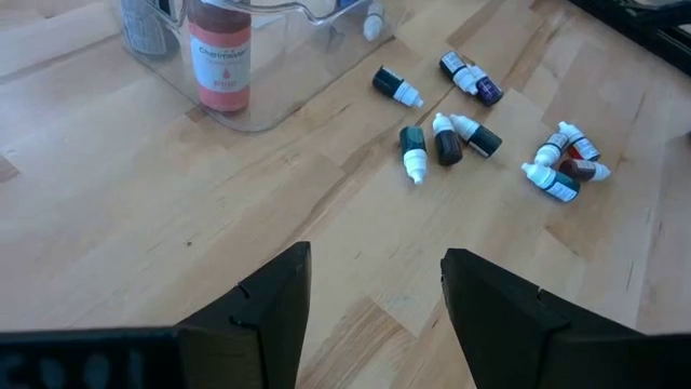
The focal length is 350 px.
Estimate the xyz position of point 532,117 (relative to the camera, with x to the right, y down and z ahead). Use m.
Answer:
(0.186, -0.081, 0.350)

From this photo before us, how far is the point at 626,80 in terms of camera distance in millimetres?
437

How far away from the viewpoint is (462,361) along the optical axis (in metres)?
0.212

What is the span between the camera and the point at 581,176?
307 mm

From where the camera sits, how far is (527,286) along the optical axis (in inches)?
3.04

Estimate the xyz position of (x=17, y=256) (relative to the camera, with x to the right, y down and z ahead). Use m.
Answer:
(-0.173, 0.031, 0.181)

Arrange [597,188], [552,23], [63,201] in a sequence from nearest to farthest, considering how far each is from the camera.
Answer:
[63,201] < [597,188] < [552,23]

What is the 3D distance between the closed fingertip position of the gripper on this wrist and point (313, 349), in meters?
0.111

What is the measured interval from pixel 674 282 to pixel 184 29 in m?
0.414

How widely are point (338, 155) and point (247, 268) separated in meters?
0.108

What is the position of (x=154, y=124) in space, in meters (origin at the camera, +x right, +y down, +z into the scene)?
(-0.133, -0.050, 0.239)

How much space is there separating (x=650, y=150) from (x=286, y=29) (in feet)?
1.311

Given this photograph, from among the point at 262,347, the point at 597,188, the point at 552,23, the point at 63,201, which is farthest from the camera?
the point at 552,23

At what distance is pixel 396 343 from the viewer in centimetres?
20.7

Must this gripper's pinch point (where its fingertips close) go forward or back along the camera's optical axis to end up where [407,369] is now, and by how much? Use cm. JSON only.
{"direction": "forward", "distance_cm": 9.2}

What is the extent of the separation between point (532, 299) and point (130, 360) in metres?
0.070

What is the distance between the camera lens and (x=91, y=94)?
23.8 centimetres

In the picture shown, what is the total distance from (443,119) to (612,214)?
17.7cm

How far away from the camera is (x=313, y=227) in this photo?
9.10 inches

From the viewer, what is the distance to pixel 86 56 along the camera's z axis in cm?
25.3

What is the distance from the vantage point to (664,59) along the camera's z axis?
49.2 cm

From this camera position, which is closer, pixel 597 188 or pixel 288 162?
pixel 288 162

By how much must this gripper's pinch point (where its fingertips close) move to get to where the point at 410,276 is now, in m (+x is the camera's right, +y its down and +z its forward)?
(0.031, 0.033, 0.122)

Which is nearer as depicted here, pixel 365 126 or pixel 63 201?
pixel 63 201

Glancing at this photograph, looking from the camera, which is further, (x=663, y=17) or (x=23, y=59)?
(x=663, y=17)

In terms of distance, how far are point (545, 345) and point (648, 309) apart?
0.290 m

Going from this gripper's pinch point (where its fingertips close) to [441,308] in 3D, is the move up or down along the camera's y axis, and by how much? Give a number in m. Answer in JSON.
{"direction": "down", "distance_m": 0.052}
